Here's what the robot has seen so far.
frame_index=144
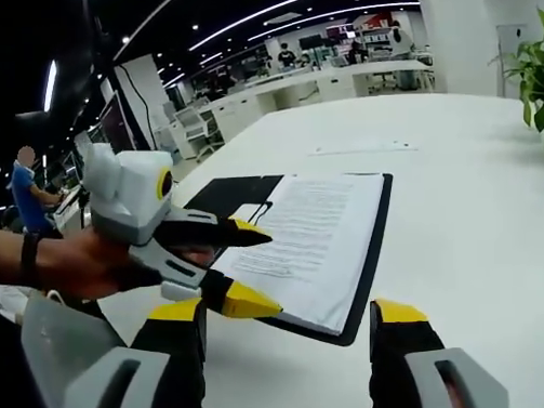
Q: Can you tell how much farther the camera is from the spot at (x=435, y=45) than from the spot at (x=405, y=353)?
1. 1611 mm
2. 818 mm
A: 1.
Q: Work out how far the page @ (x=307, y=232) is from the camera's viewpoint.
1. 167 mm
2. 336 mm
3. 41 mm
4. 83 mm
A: 2.
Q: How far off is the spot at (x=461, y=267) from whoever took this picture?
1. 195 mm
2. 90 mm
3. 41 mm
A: 1.
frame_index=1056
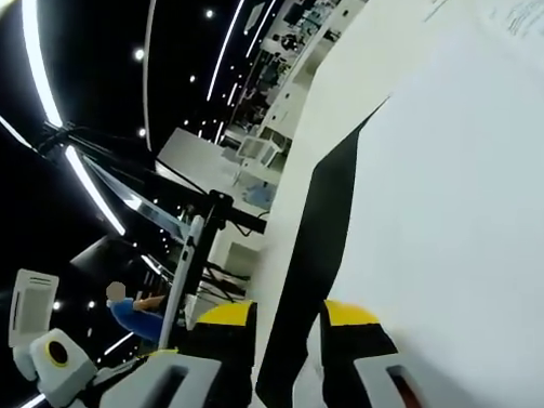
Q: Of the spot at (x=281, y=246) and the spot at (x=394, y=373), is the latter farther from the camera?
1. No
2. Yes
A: 1.
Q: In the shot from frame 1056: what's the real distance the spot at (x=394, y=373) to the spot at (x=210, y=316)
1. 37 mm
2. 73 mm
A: 2.
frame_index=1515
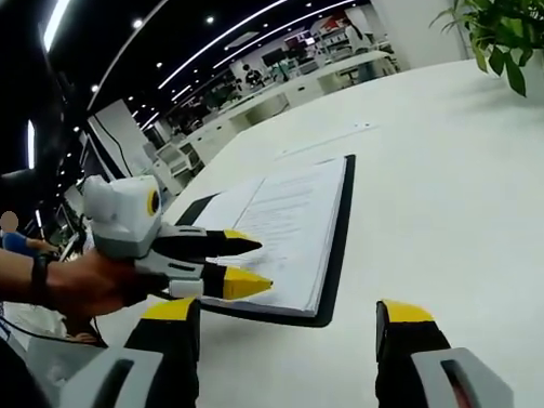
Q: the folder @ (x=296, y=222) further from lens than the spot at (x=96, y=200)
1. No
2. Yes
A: 2.
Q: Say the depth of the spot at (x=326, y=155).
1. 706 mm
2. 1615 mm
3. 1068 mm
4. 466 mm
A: 4.
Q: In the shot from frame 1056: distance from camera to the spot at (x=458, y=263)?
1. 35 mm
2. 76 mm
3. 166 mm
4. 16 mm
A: 2.
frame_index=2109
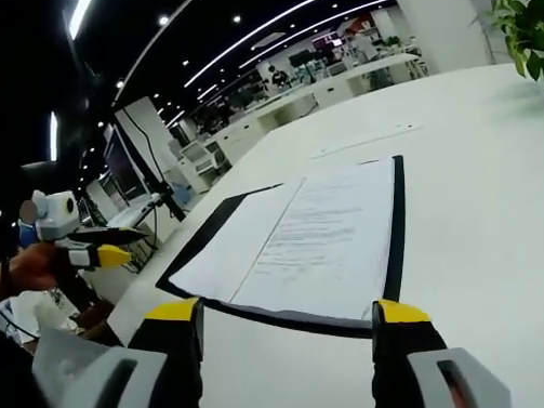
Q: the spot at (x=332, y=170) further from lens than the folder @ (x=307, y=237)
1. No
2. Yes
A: 2.
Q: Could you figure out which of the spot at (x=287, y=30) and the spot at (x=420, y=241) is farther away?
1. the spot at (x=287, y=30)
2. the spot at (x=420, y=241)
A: 1.
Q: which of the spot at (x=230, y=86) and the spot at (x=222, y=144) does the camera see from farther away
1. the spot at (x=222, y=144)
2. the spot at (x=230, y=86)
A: 2.
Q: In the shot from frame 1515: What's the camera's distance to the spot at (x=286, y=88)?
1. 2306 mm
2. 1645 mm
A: 1.
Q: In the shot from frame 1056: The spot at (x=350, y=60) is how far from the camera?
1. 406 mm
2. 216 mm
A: 1.
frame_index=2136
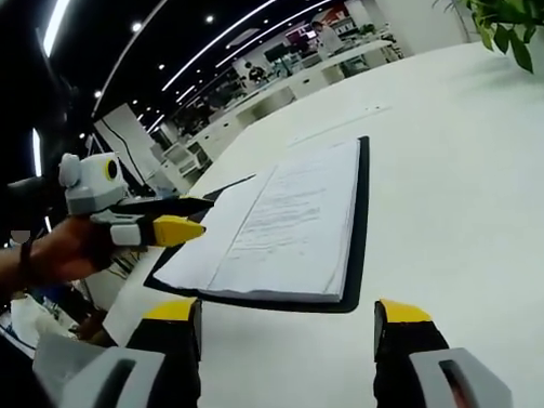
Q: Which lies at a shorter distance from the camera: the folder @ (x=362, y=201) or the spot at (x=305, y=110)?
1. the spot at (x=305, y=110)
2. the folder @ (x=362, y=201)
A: 2.
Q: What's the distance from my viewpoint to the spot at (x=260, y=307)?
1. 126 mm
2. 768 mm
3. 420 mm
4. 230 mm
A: 4.
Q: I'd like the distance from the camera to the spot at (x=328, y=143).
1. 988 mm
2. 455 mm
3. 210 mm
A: 2.
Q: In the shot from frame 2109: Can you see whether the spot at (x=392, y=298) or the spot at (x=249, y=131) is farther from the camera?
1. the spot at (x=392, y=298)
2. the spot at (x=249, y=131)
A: 2.
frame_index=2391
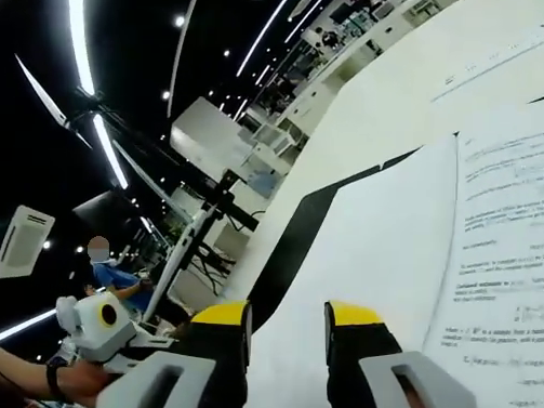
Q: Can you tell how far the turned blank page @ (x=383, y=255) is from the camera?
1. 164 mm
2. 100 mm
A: 1.
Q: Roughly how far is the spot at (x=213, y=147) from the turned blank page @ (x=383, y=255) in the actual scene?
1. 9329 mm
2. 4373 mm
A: 2.
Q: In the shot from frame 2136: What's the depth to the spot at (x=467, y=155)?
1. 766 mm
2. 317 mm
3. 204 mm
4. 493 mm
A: 3.
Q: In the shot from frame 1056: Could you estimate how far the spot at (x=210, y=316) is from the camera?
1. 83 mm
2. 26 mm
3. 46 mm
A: 1.
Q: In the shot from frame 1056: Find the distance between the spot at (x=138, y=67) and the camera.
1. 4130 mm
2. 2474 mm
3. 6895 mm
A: 2.
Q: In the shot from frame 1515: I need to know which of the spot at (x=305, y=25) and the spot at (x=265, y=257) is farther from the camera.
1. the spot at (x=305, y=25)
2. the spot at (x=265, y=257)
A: 1.
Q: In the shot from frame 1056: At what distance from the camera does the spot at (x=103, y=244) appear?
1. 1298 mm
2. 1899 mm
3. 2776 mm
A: 1.
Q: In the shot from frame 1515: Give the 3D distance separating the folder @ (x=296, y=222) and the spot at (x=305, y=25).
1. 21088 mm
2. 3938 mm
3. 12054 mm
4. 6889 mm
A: 4.
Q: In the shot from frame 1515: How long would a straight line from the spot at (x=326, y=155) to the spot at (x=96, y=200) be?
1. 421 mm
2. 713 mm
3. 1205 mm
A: 1.
